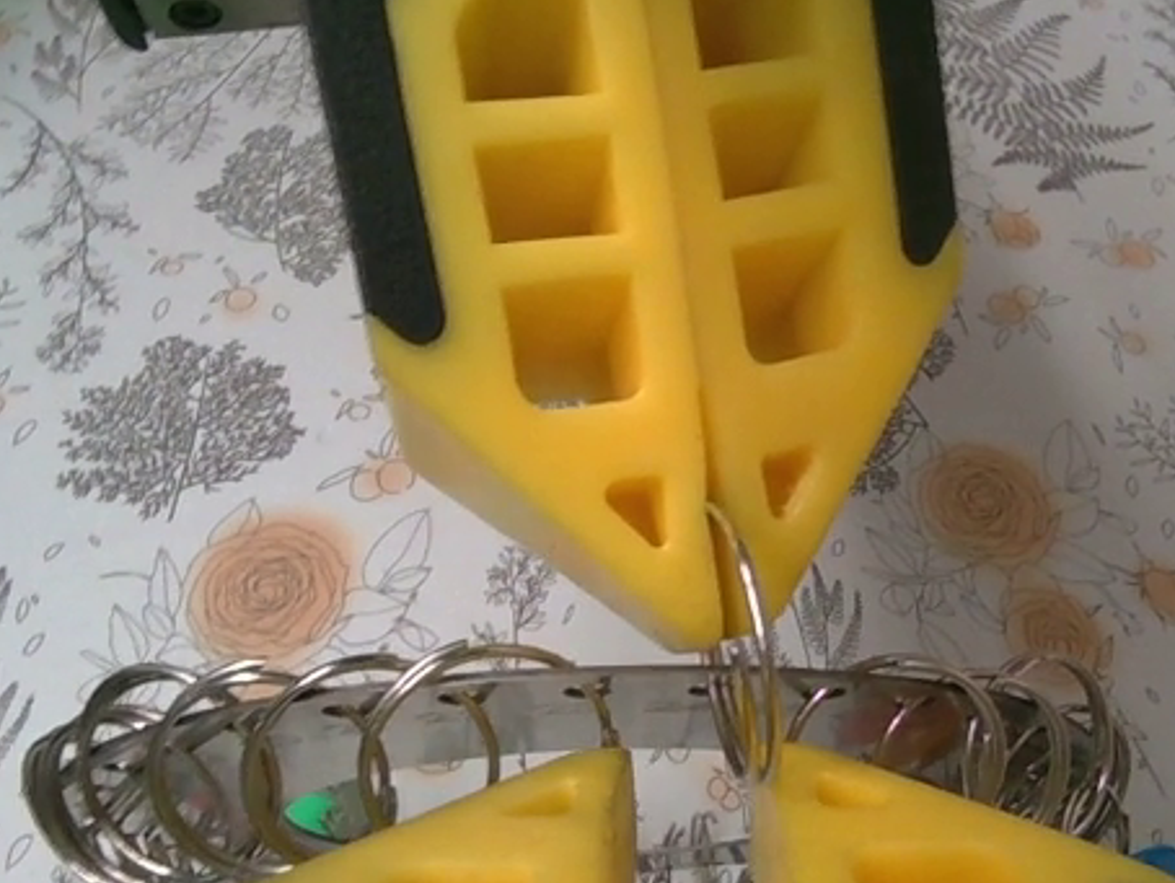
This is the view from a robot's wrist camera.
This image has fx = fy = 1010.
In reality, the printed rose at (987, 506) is 3.9 cm wide.
